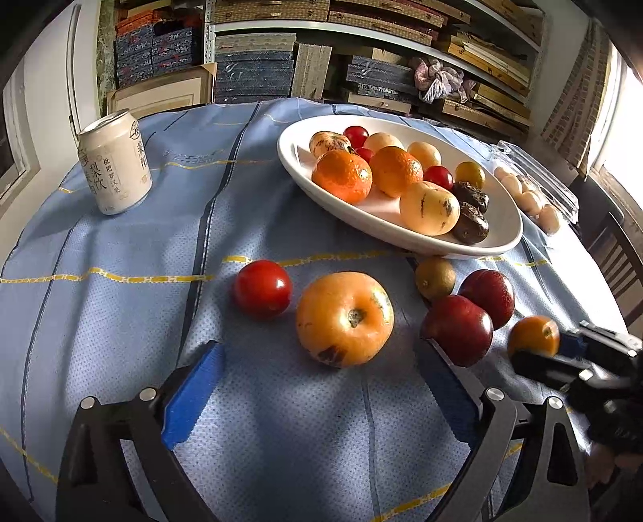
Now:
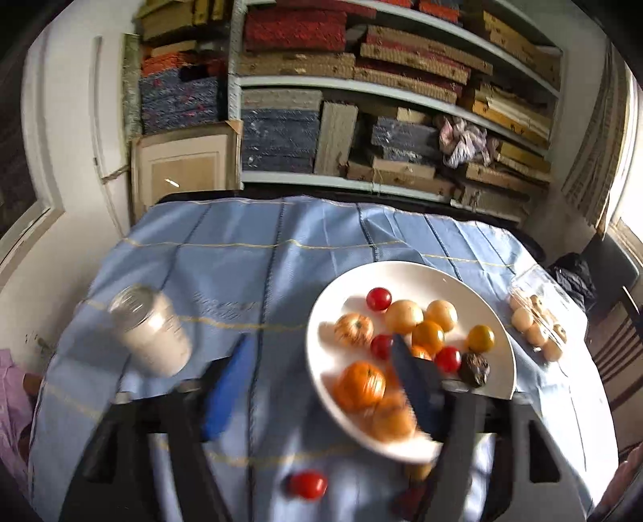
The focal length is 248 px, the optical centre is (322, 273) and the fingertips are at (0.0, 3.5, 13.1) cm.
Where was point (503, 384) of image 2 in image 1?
[509, 218]
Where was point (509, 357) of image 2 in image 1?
[507, 196]
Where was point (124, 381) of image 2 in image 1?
[76, 229]
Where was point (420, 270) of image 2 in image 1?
[396, 126]
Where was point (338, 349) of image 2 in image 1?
[314, 161]
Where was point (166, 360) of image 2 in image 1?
[122, 179]
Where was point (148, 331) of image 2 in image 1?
[112, 132]
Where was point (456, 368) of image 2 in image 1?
[450, 187]
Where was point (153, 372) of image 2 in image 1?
[108, 200]
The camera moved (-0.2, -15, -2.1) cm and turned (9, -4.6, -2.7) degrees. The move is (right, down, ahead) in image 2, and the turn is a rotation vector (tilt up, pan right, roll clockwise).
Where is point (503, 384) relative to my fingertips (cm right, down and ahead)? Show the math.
Same point in image 1: (509, 218)
Lens distortion: too large to triangulate
Depth ≈ 21.0 cm
Right of the camera ≈ 21.2 cm
Down from the camera ≈ 13.1 cm
From the fingertips = (right, down, depth) - fingertips = (21.2, 13.1, 21.0) - (0.0, 3.5, 13.1) = (21.2, 9.6, 7.9) cm
Between the fingers? no
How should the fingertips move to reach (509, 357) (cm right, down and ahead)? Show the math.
Same point in image 1: (507, 196)
Lens distortion: too large to triangulate
Depth ≈ 23.0 cm
Right of the camera ≈ 23.4 cm
Down from the camera ≈ 10.5 cm
From the fingertips = (right, down, depth) - fingertips = (23.4, 10.5, 23.0) - (0.0, 3.5, 13.1) = (23.4, 7.0, 9.9) cm
Between the fingers? no
